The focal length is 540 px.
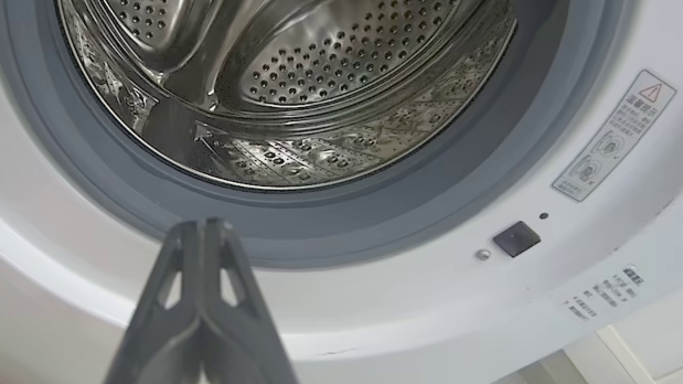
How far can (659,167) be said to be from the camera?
14.44 inches

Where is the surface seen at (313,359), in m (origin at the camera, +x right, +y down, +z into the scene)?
(-0.022, 0.132, 0.432)

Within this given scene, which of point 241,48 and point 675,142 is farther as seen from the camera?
point 241,48

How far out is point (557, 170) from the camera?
37.3cm

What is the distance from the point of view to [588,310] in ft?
1.37

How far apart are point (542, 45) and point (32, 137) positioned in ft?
1.04

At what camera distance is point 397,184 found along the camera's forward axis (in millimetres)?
412

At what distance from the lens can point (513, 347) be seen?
1.429ft

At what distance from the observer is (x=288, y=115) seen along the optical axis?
0.75 m

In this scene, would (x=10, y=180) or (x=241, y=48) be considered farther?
(x=241, y=48)

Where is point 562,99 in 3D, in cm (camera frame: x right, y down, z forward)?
(12.0, -5.1, 34.1)

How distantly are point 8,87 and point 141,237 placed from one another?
13.9cm

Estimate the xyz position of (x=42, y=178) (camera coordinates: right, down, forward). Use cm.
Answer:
(-20.5, -1.0, 34.4)

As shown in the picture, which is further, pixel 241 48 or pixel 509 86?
pixel 241 48

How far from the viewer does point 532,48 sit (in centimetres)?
35.4

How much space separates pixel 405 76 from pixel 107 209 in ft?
1.58

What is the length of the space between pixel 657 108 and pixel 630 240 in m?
0.08

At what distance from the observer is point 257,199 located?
1.434 feet

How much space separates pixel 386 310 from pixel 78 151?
0.26m

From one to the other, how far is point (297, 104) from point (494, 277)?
41.6 centimetres

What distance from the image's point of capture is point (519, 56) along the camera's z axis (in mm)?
366
